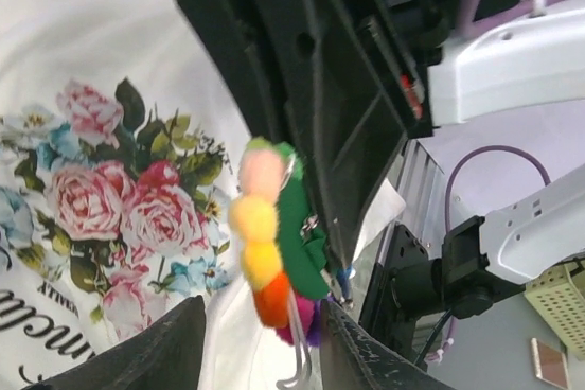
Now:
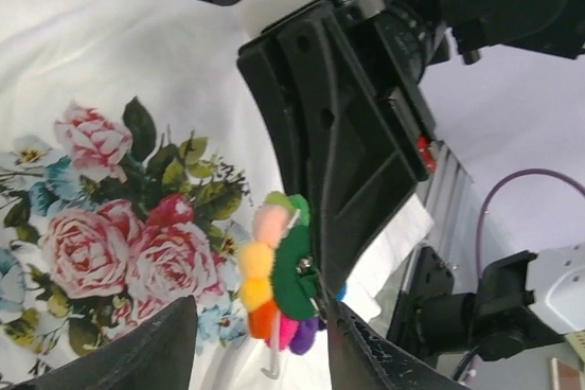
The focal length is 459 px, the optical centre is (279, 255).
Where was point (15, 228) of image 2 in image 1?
[24, 178]
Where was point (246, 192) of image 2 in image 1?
[226, 161]
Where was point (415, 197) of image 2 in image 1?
[386, 181]
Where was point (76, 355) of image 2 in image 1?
[78, 288]
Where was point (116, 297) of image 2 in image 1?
[111, 242]
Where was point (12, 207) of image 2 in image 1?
[21, 161]
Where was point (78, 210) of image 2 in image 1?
[78, 167]
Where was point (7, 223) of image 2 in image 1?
[18, 173]
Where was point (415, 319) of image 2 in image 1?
[391, 286]
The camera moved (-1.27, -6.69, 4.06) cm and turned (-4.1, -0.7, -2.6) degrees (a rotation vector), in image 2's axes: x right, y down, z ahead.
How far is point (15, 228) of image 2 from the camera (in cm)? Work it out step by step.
Match in image 1: (24, 178)
Lens distortion: small
Without the rotation = (24, 178) rotated by (4.1, 0.7, 2.6) degrees = (32, 133)
Disparity in y = 133 − 228 = -95 px
Pixels from centre = 133 − 255 = -122 px
Depth = (focal length × move down − pixels from centre × move ahead) / disparity = (459 × (-6.69) − (-122) × 4.06) / (-95) = (-3070.71 − (-495.32)) / (-95) = -2575.39 / (-95) = 27.1 cm
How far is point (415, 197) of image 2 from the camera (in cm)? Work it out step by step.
Match in image 1: (386, 181)
Lens distortion: small
Without the rotation = (386, 181) rotated by (4.1, 0.7, 2.6) degrees = (398, 152)
Disparity in y = 152 − 197 = -45 px
Pixels from centre = 152 − 255 = -103 px
Depth = (focal length × move down − pixels from centre × move ahead) / disparity = (459 × (-6.69) − (-103) × 4.06) / (-45) = (-3070.71 − (-418.18)) / (-45) = -2652.53 / (-45) = 58.9 cm
